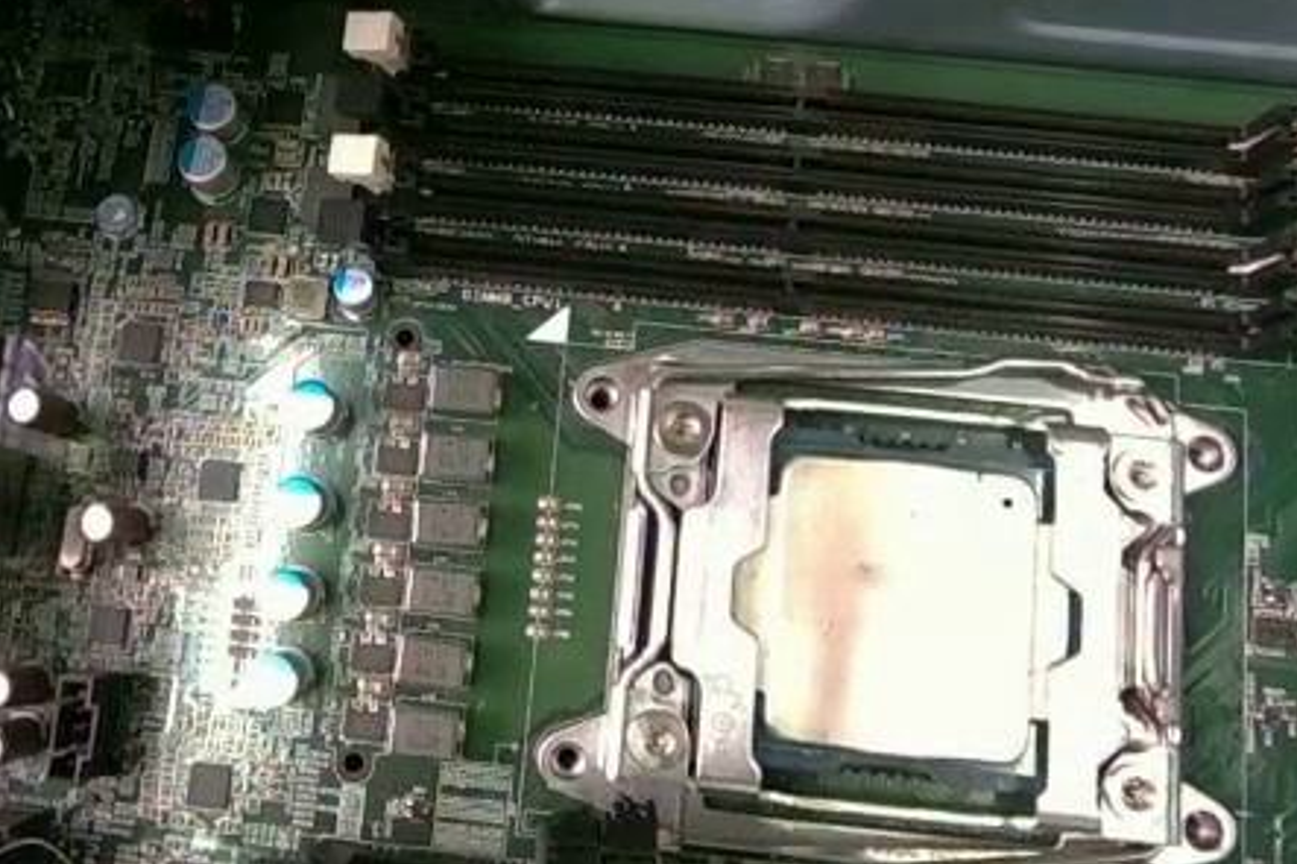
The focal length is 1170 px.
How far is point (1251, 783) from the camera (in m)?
0.17
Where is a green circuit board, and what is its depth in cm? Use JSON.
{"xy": [177, 326], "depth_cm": 18.9}
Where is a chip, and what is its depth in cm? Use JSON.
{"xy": [209, 780], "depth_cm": 17.6}
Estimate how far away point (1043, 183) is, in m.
0.18
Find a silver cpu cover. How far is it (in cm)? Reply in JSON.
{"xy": [900, 625], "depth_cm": 16.9}
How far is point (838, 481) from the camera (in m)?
0.17
